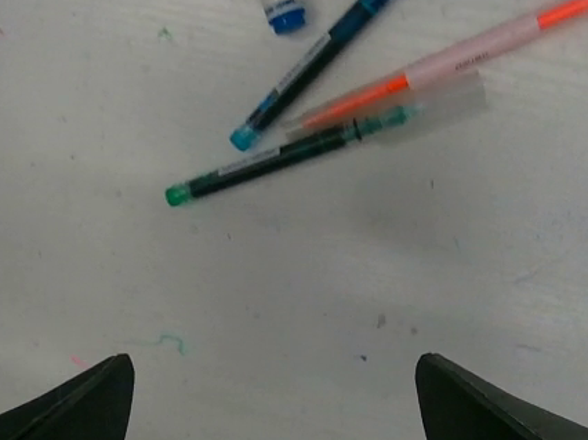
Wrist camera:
What's the z-distance of the pen caps @ x=285, y=18 from the camera?
=> 216 millimeters
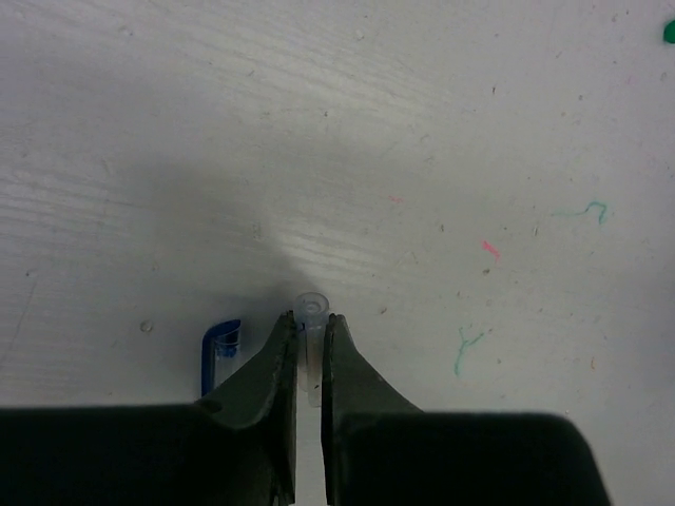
What's the z-distance of the blue pen cap @ x=219, y=353 from the camera?
=> 143 millimeters
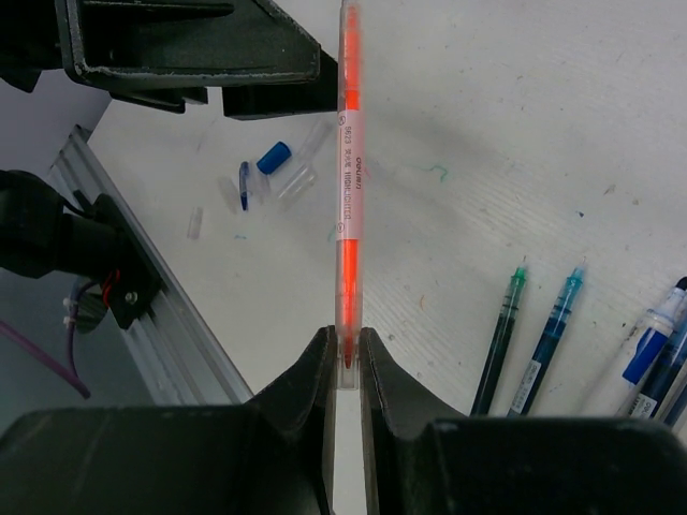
What's the z-distance of the cap @ x=348, y=27 from the camera?
=> 159 millimeters
